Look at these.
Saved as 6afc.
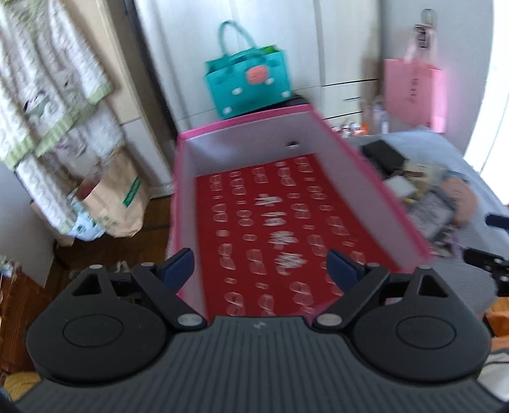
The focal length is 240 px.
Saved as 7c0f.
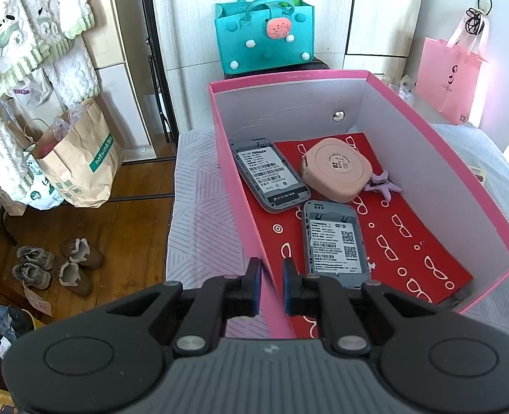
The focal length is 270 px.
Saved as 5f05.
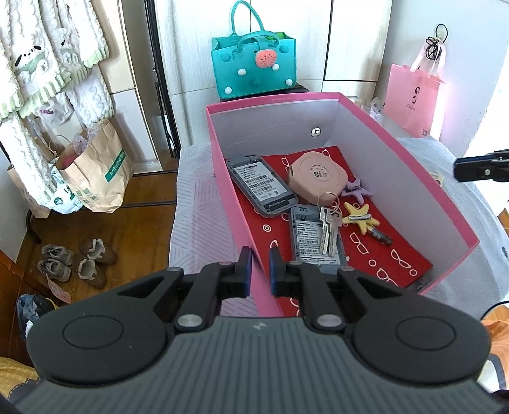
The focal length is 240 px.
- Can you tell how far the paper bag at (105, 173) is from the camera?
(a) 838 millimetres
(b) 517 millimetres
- (a)
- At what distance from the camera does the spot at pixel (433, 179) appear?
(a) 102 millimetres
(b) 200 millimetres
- (b)
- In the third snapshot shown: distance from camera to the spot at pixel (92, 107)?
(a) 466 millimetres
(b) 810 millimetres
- (b)
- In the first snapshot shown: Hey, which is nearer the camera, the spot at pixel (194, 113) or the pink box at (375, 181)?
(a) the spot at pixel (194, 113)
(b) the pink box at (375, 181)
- (b)
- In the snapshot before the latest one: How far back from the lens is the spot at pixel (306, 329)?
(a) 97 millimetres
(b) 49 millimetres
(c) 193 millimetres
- (c)
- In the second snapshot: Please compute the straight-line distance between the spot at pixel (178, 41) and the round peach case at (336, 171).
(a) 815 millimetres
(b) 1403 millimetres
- (a)
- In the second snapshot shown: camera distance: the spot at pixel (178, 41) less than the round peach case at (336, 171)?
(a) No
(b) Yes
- (a)
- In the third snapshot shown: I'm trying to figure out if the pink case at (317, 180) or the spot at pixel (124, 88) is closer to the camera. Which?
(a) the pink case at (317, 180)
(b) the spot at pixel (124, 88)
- (a)
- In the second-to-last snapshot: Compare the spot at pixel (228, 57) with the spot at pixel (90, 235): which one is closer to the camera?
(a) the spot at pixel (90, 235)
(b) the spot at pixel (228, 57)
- (b)
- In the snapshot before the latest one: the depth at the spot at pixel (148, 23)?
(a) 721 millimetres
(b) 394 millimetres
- (a)
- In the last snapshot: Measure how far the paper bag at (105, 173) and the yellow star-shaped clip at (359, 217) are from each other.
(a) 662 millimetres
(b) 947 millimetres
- (b)
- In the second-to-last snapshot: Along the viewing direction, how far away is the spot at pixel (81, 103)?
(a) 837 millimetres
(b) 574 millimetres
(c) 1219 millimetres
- (a)
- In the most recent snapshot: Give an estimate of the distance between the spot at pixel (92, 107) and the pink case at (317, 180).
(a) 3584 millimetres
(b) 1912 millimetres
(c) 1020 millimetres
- (c)
